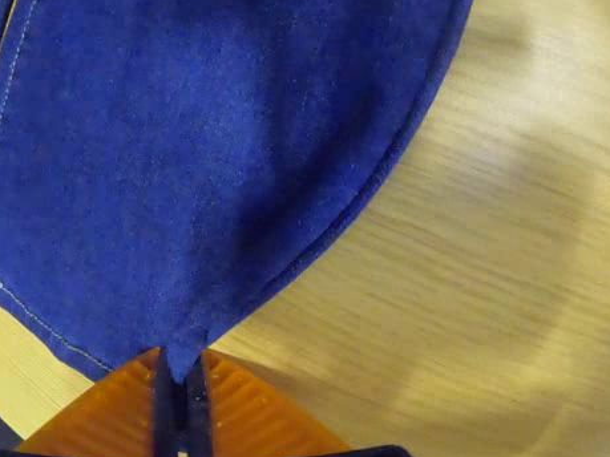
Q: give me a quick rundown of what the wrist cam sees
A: A dark blue, denim-like cloth covers the upper left of the view, with pale stitching along some of its edges. Orange gripper fingers with dark tips are pinching it at the bottom. The rest is mostly a light wood-grain surface.
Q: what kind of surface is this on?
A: light wood-grain surface
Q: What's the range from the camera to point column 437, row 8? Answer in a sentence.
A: The estimated depth of point column 437, row 8 from the camera is 9.3 cm.
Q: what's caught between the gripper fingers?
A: a bit of the blue fabric
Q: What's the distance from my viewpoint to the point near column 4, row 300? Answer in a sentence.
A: The point near column 4, row 300 sits 16.7 cm from the camera.
